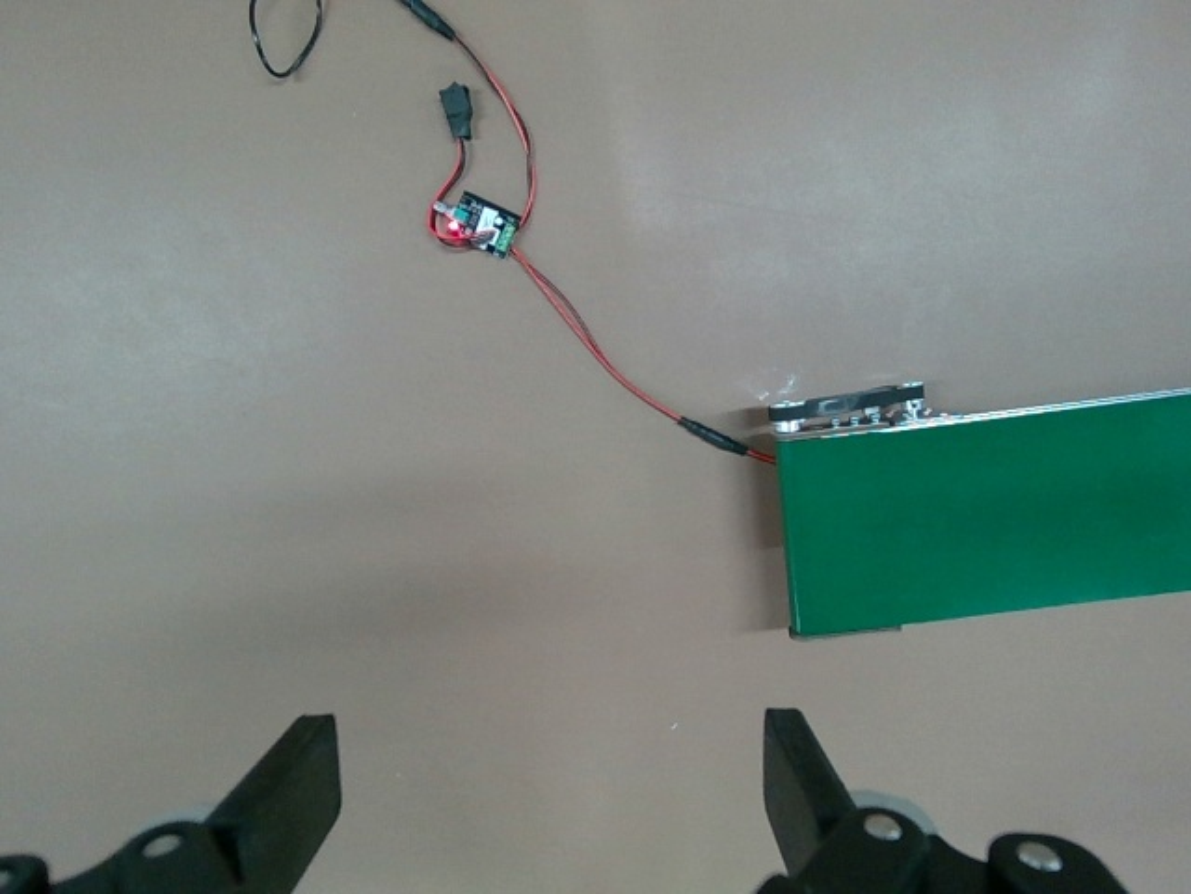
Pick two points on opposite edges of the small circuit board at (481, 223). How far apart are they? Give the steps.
Physical size ≈ 5.3 cm
Edge pixels: (451, 208), (513, 239)
Size in the image = √((513 − 451)² + (239 − 208)²) = 69 px
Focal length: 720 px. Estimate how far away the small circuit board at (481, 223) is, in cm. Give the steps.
Distance from the camera = focal length × physical size / size in the image = 720 × 5.3 / 69 = 55.3 cm
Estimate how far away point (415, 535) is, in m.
0.606
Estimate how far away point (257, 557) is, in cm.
61.1
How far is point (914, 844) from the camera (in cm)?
10.1
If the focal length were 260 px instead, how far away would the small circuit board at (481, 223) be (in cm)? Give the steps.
Distance from the camera = focal length × physical size / size in the image = 260 × 5.3 / 69 = 20.0 cm
